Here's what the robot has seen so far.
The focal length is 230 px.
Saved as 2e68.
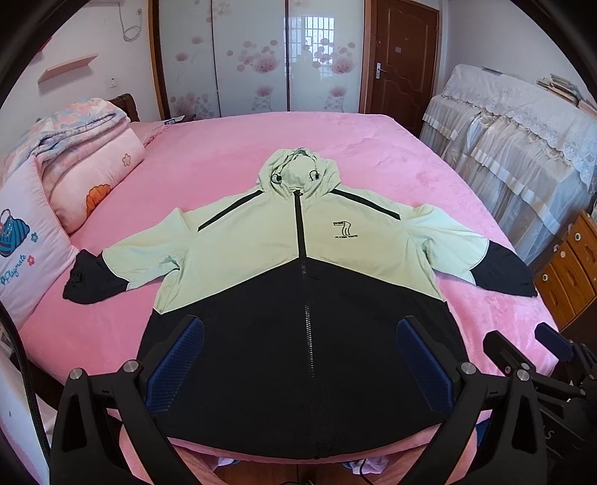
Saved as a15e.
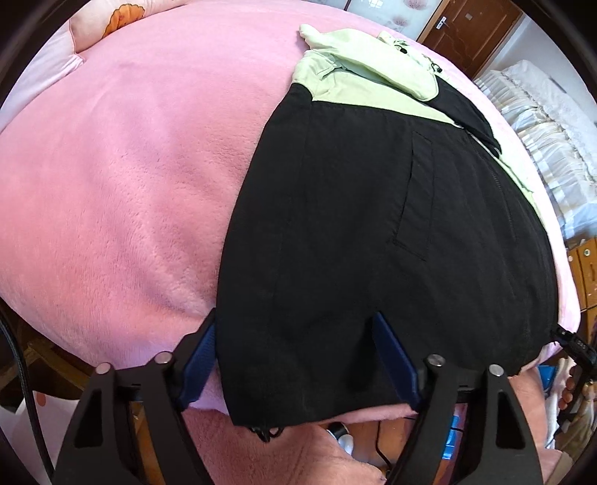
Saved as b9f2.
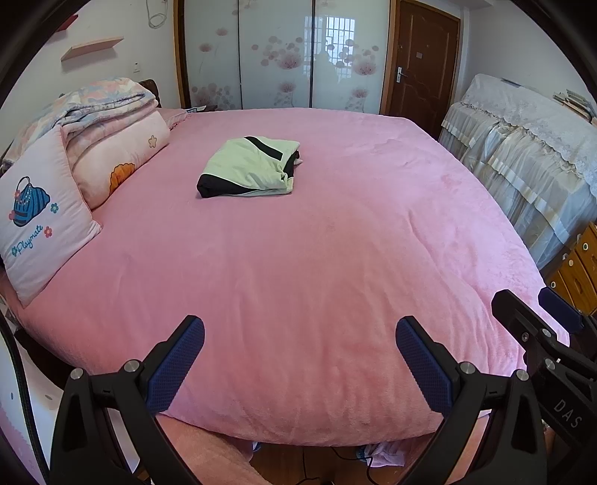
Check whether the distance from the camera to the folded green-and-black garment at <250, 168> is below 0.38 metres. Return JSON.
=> {"answer": false}
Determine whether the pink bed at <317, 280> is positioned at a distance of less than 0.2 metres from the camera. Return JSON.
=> {"answer": false}
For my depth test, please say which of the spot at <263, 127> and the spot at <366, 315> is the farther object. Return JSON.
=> {"answer": "spot at <263, 127>"}
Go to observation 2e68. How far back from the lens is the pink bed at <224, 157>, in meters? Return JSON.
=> {"answer_m": 0.850}
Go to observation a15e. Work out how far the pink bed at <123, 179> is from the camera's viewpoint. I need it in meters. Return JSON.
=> {"answer_m": 0.111}
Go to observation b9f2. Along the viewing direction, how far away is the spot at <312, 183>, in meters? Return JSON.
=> {"answer_m": 0.621}
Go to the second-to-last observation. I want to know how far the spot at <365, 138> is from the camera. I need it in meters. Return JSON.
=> {"answer_m": 0.154}
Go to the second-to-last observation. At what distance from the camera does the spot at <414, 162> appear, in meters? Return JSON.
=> {"answer_m": 0.159}
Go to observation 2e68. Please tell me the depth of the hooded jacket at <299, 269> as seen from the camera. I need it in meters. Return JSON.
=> {"answer_m": 0.429}
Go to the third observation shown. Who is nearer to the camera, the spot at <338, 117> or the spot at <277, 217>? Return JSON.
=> {"answer": "spot at <277, 217>"}
